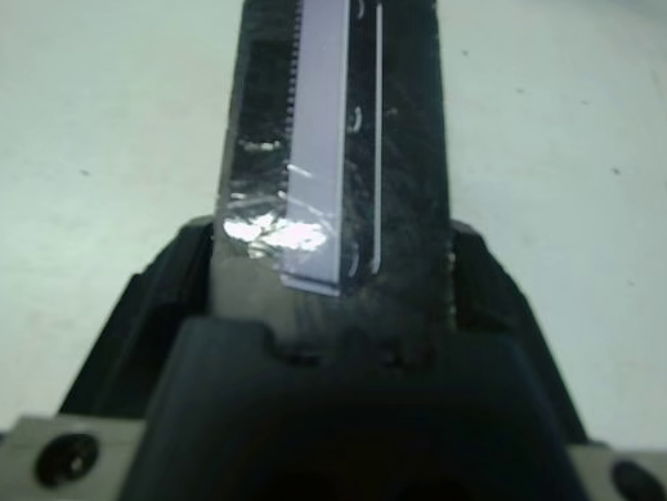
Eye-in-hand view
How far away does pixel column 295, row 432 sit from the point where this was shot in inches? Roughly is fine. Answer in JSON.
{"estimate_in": 2}
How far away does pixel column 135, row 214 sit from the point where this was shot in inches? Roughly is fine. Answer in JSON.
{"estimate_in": 5}
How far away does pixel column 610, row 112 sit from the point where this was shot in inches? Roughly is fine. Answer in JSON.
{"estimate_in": 8}
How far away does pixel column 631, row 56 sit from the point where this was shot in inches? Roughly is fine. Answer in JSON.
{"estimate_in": 8}
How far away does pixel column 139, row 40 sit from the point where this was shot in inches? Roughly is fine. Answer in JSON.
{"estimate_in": 6}
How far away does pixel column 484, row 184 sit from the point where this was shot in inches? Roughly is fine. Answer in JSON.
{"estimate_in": 6}
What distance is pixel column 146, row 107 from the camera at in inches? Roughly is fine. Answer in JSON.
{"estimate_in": 5}
